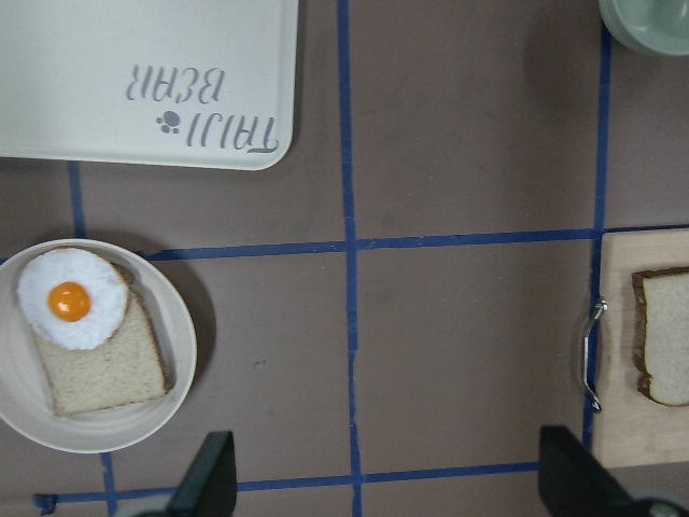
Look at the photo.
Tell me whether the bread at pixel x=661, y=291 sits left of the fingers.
no
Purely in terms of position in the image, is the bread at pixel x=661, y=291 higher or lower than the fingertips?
higher
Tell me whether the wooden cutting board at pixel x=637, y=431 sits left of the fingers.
no
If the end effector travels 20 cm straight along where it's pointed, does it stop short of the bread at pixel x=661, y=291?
yes
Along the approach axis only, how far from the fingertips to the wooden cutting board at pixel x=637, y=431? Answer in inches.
12.6 in
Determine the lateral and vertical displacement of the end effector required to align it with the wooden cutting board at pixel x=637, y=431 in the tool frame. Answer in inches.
10.8 in right, 5.9 in down
